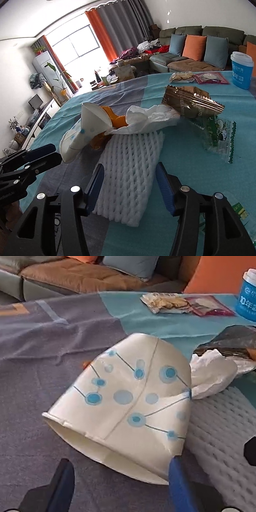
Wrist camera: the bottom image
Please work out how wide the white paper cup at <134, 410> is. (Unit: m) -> 0.073 metres
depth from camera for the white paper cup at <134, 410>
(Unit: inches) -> 6.2 inches
